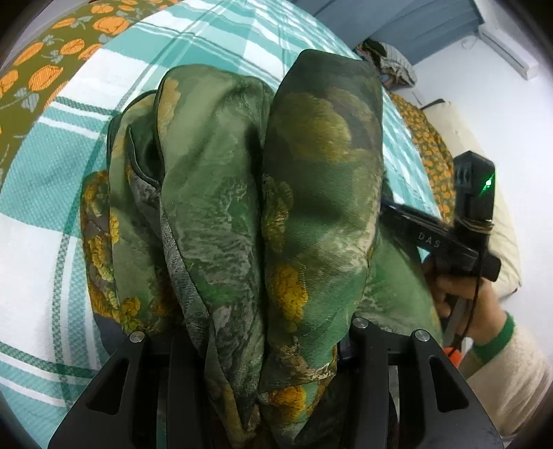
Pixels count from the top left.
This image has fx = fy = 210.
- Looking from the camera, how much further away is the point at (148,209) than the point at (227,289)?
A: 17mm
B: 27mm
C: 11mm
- B
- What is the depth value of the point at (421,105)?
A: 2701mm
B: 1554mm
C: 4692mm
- B
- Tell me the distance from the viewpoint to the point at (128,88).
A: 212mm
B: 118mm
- B
